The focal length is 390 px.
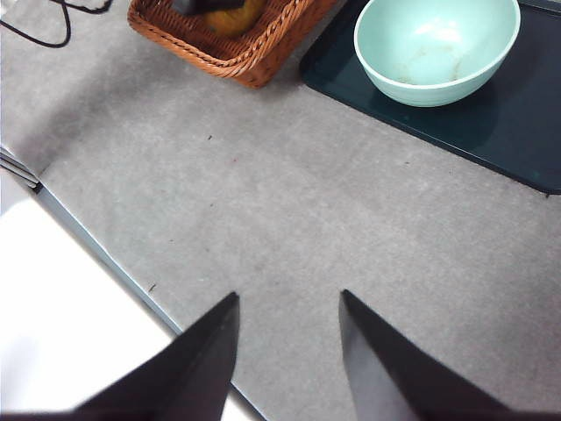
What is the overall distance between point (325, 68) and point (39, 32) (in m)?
0.454

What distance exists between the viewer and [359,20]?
0.325 meters

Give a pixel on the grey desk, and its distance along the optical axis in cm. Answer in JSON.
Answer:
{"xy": [308, 220], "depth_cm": 33.9}

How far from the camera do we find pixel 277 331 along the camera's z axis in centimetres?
31.1

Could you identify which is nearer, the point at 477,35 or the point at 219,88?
the point at 477,35

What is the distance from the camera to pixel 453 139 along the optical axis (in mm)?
324

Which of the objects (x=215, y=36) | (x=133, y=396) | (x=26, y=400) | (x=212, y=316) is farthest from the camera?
(x=215, y=36)

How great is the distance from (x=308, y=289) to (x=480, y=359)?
128 mm

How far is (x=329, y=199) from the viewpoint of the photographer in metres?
0.341

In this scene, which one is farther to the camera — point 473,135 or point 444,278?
point 473,135

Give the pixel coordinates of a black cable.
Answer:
(67,26)

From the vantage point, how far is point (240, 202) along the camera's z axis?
1.199 feet

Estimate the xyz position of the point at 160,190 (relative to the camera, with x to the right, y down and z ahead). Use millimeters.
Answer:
(-128, -19, 399)

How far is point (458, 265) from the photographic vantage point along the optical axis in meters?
0.290

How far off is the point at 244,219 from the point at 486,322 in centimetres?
20.6

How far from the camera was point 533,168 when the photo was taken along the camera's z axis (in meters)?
0.296

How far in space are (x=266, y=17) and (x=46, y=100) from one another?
0.303 metres

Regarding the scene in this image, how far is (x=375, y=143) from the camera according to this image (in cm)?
34.8

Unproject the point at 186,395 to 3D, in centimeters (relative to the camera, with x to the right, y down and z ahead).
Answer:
(-2.0, 3.6, 7.7)
